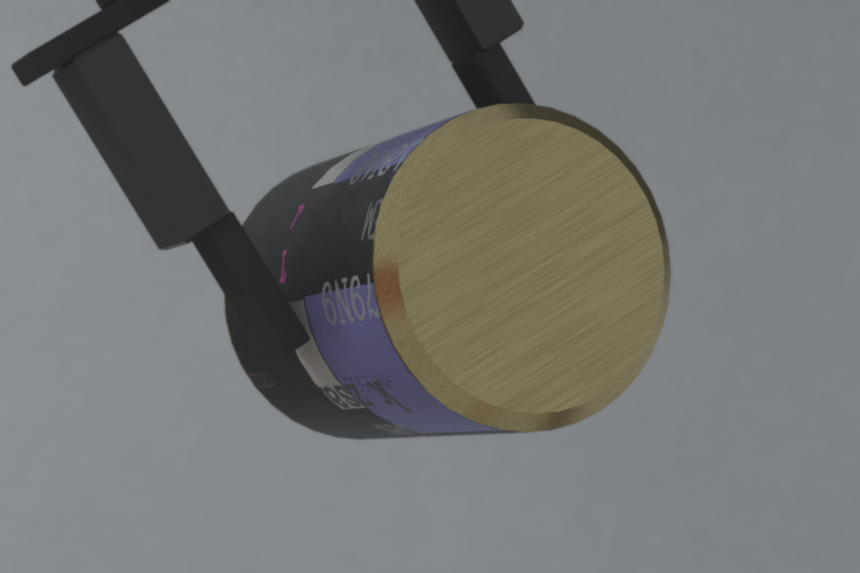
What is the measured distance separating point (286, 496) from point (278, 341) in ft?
1.201

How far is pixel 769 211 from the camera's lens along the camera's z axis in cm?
94.4

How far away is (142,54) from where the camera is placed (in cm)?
96.8

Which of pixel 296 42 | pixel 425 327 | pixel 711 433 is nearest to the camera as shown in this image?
pixel 425 327

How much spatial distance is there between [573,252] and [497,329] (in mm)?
26

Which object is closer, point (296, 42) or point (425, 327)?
point (425, 327)

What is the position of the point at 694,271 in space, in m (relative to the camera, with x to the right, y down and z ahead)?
(0.106, -0.006, 0.935)

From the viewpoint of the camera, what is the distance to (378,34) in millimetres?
972

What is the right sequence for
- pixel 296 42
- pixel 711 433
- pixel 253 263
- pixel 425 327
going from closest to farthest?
pixel 425 327
pixel 253 263
pixel 711 433
pixel 296 42

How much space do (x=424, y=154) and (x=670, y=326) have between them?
0.428m

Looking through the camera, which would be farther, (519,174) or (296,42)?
(296,42)

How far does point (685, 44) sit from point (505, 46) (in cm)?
7.5

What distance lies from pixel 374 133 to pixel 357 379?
426 mm

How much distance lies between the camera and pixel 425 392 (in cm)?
51.2

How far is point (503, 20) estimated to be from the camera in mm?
570

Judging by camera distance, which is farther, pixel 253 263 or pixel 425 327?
pixel 253 263

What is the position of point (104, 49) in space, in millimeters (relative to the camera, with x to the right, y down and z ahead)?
(-74, -54, 529)

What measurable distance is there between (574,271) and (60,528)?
42.5 cm

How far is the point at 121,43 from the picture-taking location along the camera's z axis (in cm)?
53.1

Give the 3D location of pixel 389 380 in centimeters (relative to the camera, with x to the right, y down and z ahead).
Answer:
(-0.9, 2.1, 52.3)

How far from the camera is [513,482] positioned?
2.967ft

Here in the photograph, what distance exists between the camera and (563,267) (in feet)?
1.710

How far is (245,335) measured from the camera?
1.933ft
